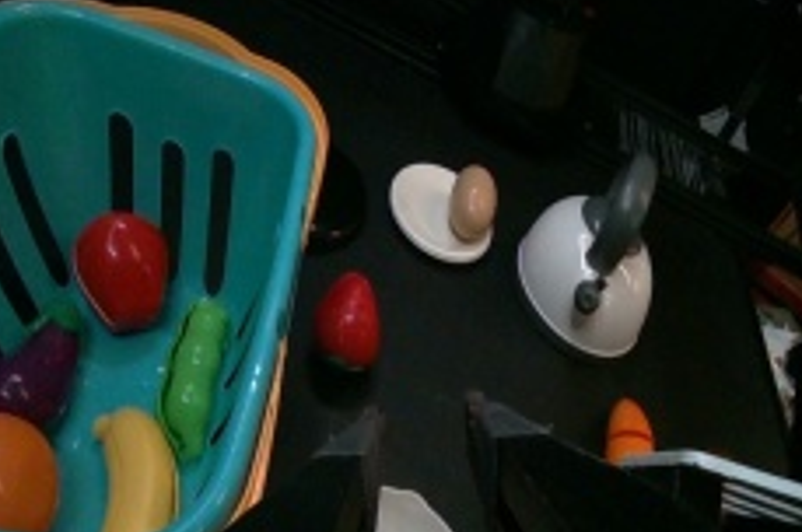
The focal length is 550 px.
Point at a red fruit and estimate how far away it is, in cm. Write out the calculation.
Position in the image: (344, 323)
Edge pixels: (316, 322), (376, 322)
Apparent size = 376 - 316 = 60 px
True size ≈ 4.1 cm
Distance from the camera = focal length × true size / apparent size = 550 × 4.1 / 60 = 37.6 cm
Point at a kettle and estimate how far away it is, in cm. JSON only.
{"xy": [586, 271], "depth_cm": 48.1}
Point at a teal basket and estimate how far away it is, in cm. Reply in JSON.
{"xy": [78, 110], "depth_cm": 33.0}
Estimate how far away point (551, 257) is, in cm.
49.3
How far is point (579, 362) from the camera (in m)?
0.50
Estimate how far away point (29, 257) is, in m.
0.33
